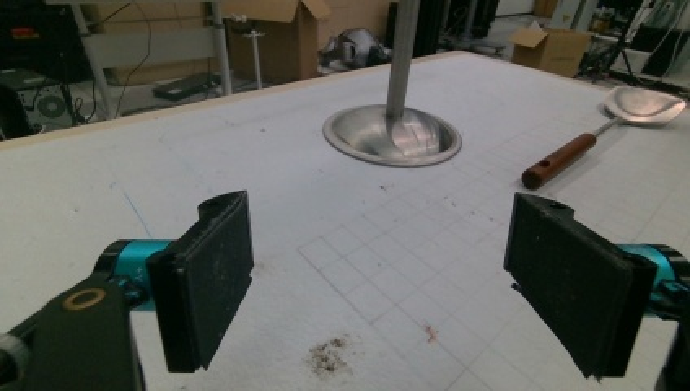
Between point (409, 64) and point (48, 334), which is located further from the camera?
point (409, 64)

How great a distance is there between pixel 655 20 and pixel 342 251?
3369 mm

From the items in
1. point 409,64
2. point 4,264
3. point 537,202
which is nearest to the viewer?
point 537,202

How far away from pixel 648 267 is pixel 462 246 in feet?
0.626

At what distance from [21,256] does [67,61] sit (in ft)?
8.068

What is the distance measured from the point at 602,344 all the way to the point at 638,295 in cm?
1.2

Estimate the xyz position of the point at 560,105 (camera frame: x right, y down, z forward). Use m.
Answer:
(0.304, -0.128, 0.495)

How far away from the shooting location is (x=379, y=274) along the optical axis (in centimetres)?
22.3

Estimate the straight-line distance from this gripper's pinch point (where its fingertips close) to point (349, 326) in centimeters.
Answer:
10.1

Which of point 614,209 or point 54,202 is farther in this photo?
point 614,209

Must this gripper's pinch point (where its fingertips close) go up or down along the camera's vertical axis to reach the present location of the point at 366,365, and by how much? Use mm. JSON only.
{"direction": "down", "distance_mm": 76}

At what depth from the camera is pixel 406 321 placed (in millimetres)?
196

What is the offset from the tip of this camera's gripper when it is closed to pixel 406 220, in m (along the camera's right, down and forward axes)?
(0.036, 0.011, 0.154)

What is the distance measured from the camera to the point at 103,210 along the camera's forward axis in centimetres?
25.9

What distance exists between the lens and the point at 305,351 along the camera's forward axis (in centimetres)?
17.8

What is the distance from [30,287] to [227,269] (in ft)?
0.650

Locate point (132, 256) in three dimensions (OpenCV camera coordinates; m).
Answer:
(-0.045, 0.013, 0.074)

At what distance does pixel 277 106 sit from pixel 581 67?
300.3 cm

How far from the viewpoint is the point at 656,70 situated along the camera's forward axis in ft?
8.373

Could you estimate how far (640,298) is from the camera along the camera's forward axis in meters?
0.061

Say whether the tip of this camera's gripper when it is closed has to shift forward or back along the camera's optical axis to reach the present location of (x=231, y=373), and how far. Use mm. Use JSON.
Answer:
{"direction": "forward", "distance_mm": 53}

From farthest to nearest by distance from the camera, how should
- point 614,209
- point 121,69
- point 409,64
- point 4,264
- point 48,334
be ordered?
point 121,69 → point 409,64 → point 614,209 → point 4,264 → point 48,334

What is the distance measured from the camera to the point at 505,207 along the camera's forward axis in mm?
288

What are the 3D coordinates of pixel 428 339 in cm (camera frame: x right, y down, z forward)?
(4.4, 7.6, 18.7)

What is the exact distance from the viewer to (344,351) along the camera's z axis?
0.589ft

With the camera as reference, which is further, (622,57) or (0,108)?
(622,57)

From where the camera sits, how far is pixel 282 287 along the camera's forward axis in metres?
0.210
